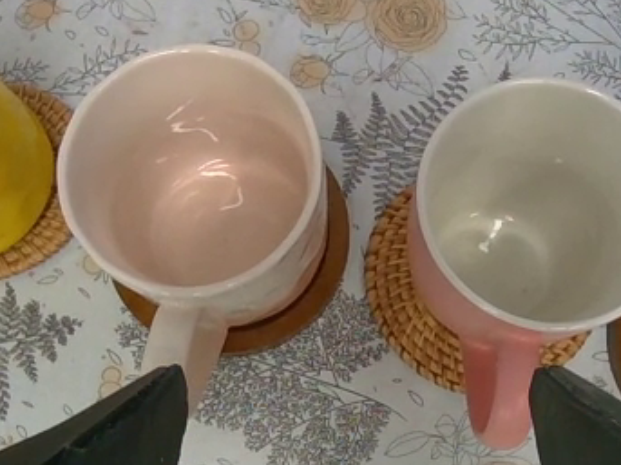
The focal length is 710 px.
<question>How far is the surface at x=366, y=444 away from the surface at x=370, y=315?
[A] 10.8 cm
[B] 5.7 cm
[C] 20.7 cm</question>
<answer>[B]</answer>
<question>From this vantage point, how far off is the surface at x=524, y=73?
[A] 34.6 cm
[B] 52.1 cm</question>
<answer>[A]</answer>
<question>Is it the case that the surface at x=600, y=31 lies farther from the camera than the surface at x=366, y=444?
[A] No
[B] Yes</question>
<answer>[B]</answer>
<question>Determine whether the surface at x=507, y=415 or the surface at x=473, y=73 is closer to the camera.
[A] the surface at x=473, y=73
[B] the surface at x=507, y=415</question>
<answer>[B]</answer>
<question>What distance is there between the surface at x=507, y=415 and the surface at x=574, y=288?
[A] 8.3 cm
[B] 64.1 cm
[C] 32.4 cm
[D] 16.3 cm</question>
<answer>[A]</answer>
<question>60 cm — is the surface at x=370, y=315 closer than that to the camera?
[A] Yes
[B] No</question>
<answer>[A]</answer>
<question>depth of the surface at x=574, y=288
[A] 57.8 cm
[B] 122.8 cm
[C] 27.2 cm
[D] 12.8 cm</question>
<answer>[C]</answer>
